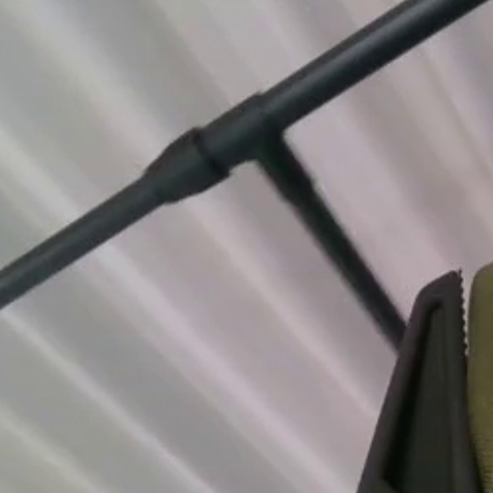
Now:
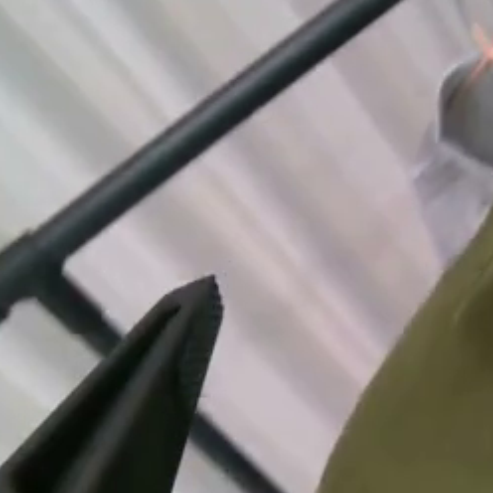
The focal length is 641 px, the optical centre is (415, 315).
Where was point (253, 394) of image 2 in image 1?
[410, 263]
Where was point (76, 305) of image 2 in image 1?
[291, 172]
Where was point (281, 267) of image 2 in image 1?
[460, 141]
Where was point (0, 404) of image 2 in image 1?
[186, 231]
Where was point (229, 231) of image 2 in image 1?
[415, 96]
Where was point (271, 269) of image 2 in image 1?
[450, 142]
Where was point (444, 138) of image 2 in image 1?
out of view
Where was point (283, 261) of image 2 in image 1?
[463, 135]
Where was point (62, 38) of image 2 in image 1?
out of view
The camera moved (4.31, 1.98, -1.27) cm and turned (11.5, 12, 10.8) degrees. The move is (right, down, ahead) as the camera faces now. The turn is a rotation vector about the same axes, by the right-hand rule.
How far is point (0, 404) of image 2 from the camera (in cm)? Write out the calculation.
Match in image 1: (186, 231)
Lens distortion: too large to triangulate
Estimated depth ≈ 95.4 cm
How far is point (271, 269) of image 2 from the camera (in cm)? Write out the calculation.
Match in image 1: (450, 142)
Lens distortion: small
Corrected for the turn = (450, 142) rotated by (-11.5, -12, -10.8) degrees = (296, 282)
Disparity in x = 296 − 271 = 25 px
Pixels from centre = 296 − 415 = -119 px
Depth = (focal length × move right − pixels from centre × move ahead) / disparity = (641 × 4.31 − (-119) × (-1.27)) / 25 = (2762.71 − 151.13) / 25 = 2611.58 / 25 = 104.5 cm
